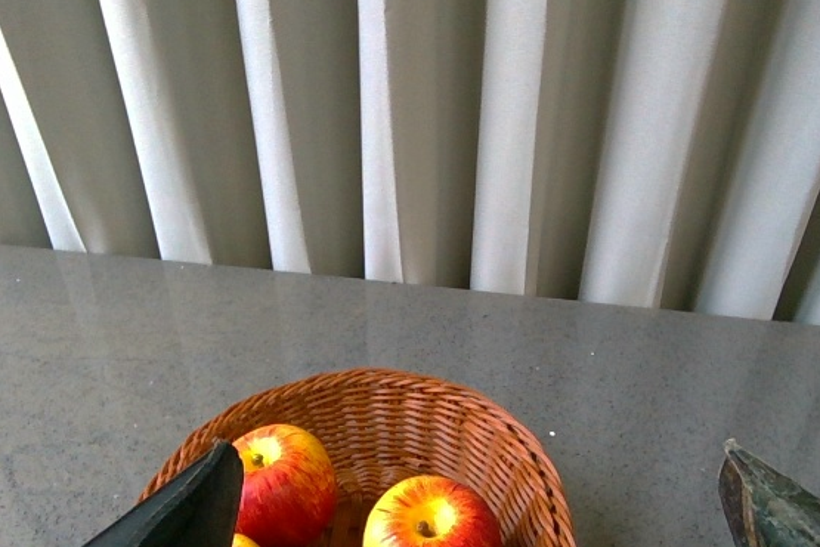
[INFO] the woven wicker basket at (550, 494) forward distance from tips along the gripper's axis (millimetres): 159
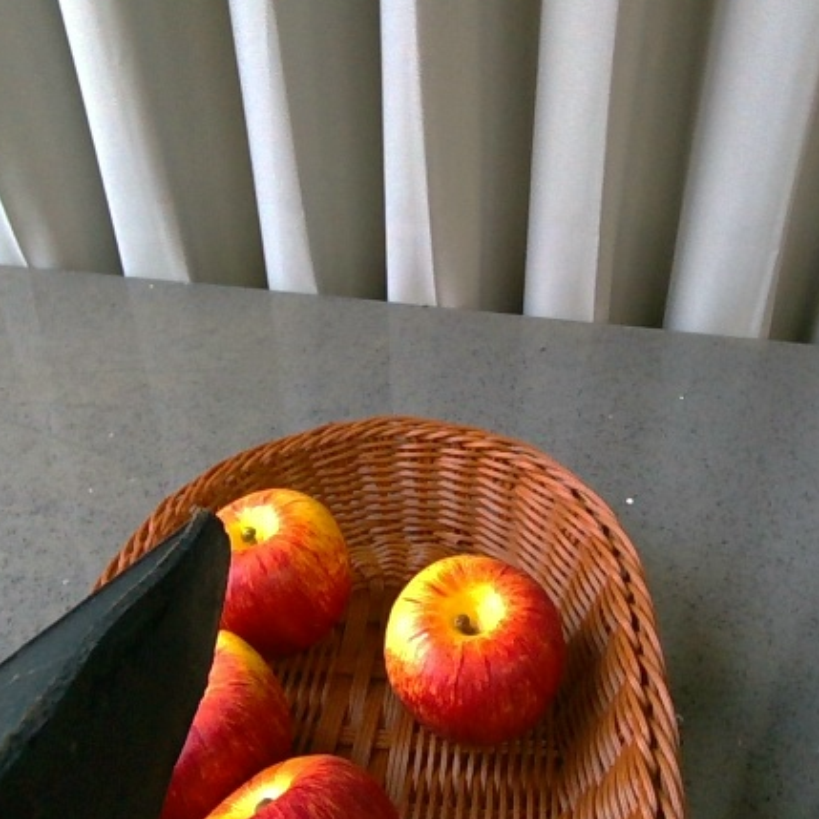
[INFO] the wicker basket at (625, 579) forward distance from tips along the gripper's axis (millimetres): 160
